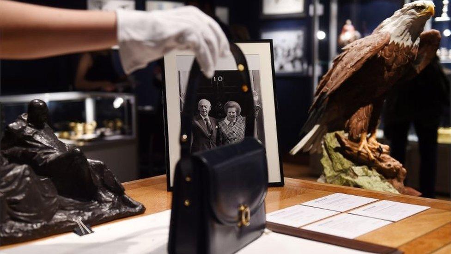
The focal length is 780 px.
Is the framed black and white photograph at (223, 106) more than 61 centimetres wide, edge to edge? no
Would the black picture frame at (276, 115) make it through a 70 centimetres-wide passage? yes
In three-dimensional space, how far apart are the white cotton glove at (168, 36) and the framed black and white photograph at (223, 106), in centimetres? approx 58 centimetres
